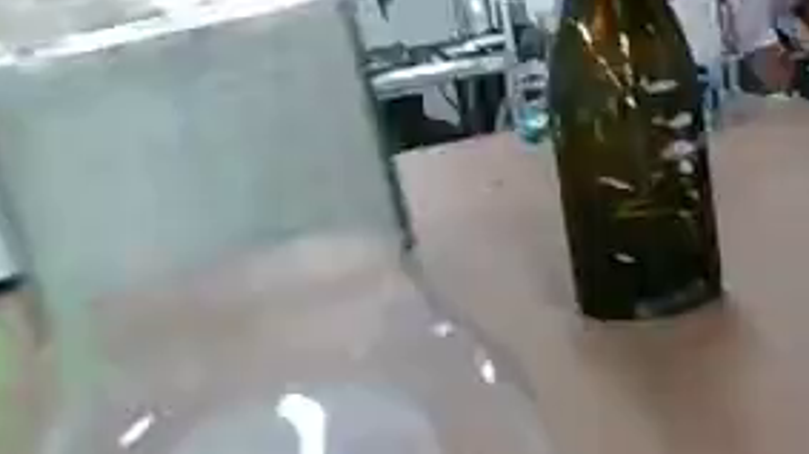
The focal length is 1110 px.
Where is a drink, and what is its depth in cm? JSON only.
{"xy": [621, 67], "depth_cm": 58.3}
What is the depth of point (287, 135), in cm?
10.1
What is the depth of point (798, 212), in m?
0.821
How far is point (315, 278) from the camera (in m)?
0.103
